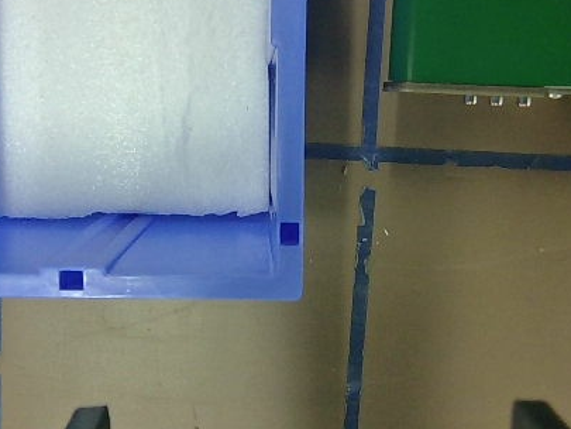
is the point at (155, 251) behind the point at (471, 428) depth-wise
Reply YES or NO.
NO
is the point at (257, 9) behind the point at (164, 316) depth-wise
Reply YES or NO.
NO
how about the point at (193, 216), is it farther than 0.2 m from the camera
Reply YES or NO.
YES
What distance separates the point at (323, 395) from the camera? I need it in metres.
Around 0.439 m.
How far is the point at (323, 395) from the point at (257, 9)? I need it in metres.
0.250 m or so.
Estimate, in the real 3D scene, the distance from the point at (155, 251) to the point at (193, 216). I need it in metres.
It comes to 0.079 m.
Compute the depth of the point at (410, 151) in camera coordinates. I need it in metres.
The depth is 0.413 m.
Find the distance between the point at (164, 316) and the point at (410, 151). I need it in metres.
It's about 0.190 m.
